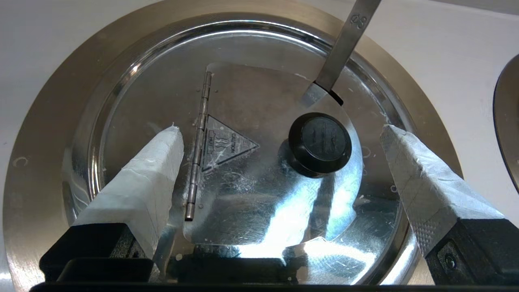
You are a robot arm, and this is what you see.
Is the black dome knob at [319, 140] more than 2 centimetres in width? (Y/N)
Y.
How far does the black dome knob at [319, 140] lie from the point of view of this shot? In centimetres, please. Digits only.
17.4
